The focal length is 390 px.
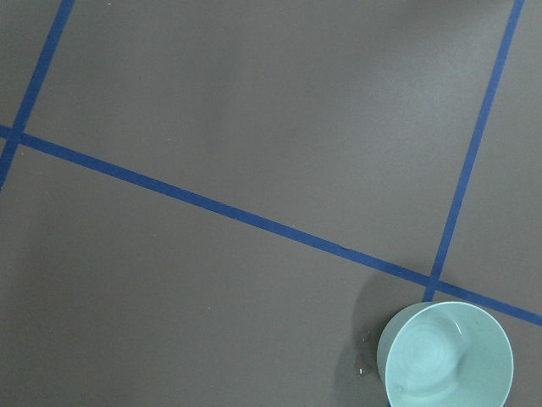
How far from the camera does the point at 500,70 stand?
1.282ft

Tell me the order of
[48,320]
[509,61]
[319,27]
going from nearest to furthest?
[48,320], [319,27], [509,61]

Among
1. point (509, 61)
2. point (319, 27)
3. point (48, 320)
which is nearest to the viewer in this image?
point (48, 320)

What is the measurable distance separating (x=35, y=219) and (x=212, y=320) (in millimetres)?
176

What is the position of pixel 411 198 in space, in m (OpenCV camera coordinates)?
(0.135, -0.006, 0.378)

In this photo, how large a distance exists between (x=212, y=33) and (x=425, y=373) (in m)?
0.373

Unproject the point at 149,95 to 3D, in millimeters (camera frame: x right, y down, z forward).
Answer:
(-108, -97, 348)

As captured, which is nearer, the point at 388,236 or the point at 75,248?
the point at 75,248

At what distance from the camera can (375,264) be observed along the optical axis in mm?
374

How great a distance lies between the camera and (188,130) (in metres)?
0.352

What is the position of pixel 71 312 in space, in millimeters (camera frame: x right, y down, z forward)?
(-172, 93, 339)

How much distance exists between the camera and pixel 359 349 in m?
0.371

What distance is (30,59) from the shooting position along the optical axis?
0.335 metres

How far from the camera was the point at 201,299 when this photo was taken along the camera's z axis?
1.160 feet

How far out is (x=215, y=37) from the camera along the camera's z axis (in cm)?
35.5

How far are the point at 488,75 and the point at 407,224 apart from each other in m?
0.169

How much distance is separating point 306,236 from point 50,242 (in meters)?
0.224

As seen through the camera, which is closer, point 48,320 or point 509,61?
point 48,320

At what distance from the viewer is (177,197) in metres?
0.351

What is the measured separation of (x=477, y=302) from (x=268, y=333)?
0.207m

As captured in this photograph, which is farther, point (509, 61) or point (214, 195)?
point (509, 61)

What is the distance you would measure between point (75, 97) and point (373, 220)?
0.947 feet

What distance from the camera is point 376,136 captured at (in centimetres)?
37.4
